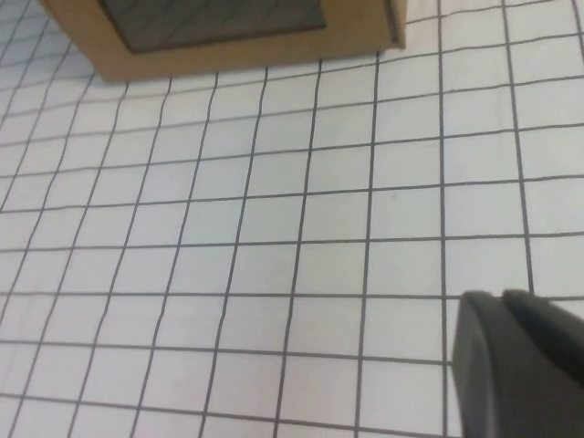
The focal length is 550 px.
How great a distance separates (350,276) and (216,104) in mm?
209

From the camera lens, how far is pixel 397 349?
326 millimetres

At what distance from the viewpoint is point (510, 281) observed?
32.4 cm

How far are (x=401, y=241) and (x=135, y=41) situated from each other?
0.294 meters

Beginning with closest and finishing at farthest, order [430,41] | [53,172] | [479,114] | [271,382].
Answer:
[271,382]
[479,114]
[430,41]
[53,172]

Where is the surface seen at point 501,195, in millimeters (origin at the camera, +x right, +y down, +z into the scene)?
(137, -19, 351)

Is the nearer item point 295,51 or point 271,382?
point 271,382

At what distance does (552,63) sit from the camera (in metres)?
0.387

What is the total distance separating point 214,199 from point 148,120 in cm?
12.2

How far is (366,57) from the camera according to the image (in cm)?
44.7

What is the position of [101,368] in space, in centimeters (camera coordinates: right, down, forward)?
(-12.7, 10.0, 38.7)

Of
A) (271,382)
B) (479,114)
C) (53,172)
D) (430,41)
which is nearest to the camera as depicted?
(271,382)

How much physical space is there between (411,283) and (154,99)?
29.8cm

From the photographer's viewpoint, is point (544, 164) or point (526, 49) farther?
point (526, 49)

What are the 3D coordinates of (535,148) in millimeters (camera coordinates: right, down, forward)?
(162, -50, 360)

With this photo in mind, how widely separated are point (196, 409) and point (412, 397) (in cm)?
13.4

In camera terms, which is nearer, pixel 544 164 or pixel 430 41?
pixel 544 164

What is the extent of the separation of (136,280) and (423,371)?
0.218 metres

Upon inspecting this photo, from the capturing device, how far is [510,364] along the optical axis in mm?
79

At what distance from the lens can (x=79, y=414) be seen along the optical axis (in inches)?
14.75

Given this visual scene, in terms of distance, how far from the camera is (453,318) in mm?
324

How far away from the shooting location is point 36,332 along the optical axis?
16.58 inches

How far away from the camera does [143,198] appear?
1.483ft
